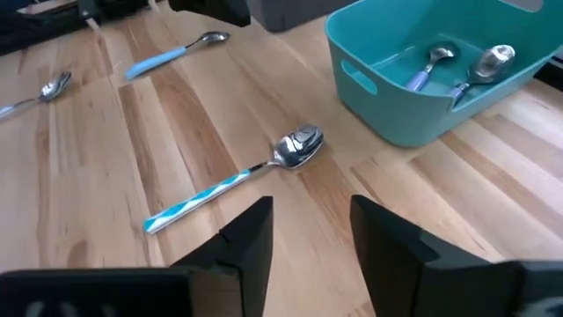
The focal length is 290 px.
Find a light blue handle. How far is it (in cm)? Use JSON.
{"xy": [153, 62], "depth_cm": 39.0}
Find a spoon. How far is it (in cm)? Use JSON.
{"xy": [212, 38], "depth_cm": 41.3}
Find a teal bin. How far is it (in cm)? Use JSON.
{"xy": [383, 32], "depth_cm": 31.4}
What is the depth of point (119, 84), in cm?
38.1
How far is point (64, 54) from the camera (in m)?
0.449
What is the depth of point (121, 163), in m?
0.296
